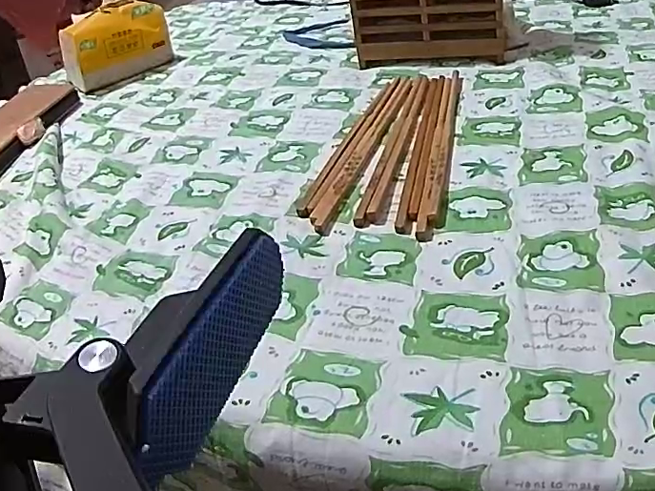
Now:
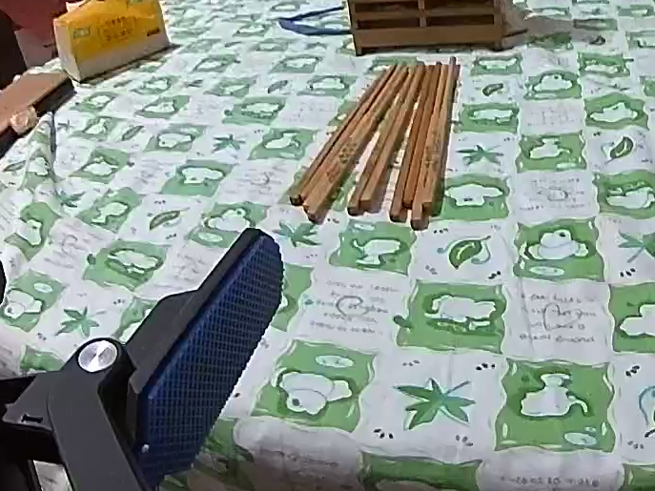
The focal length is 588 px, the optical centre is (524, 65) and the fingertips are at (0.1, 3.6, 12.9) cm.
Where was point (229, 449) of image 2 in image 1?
[239, 455]
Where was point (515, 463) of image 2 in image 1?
[519, 468]
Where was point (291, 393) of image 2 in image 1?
[300, 400]
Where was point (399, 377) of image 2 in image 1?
[405, 384]
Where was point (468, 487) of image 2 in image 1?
out of view
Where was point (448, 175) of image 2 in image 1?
[452, 188]
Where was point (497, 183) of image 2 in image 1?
[500, 196]
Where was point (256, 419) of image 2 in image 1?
[267, 426]
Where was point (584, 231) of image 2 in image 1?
[586, 243]
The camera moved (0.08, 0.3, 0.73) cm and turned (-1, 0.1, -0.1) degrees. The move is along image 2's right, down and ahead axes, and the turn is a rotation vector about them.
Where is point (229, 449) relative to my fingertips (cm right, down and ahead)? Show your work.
Same point in image 1: (239, 455)
Lens distortion: too large to triangulate
Estimated depth ≈ 16.8 cm
Right of the camera ≈ -11.3 cm
Down from the camera ≈ 14.7 cm
From the fingertips = (right, down, depth) - fingertips = (-11.3, 14.7, 16.8) - (0.1, 3.6, 12.9) = (-11.4, 11.1, 3.9) cm
Would the fingertips close on that exact spot? no
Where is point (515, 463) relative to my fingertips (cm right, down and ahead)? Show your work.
Same point in image 1: (519, 468)
Lens distortion: too large to triangulate
Estimated depth ≈ 17.4 cm
Right of the camera ≈ -0.3 cm
Down from the camera ≈ 14.2 cm
From the fingertips = (right, down, depth) - fingertips = (-0.3, 14.2, 17.4) - (0.1, 3.6, 12.9) = (-0.4, 10.6, 4.5) cm
Would the fingertips close on that exact spot? no
